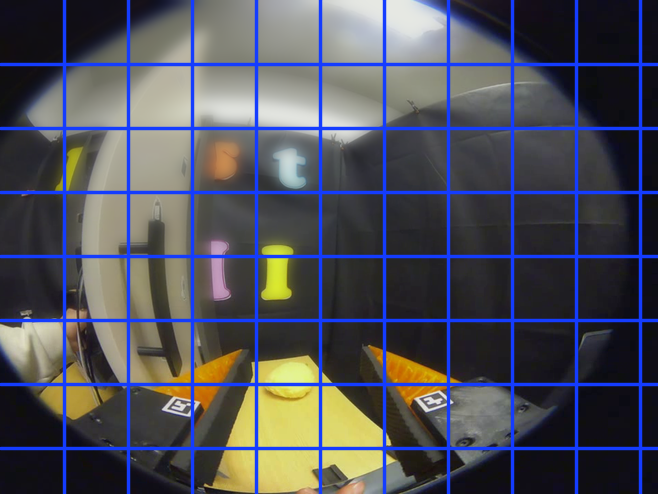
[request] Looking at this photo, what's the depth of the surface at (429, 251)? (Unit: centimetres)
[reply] Approximately 62.0 cm.
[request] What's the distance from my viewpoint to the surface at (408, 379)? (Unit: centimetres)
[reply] Approximately 8.5 cm.
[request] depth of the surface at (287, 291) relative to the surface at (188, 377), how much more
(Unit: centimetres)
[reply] Approximately 81.8 cm.
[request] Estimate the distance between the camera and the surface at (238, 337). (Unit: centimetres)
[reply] Approximately 78.9 cm.
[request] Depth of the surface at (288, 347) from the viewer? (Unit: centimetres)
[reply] Approximately 88.4 cm.
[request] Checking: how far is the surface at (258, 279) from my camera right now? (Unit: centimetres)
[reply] Approximately 83.7 cm.
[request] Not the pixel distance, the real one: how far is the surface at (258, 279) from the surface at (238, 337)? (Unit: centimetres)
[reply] Approximately 32.4 cm.
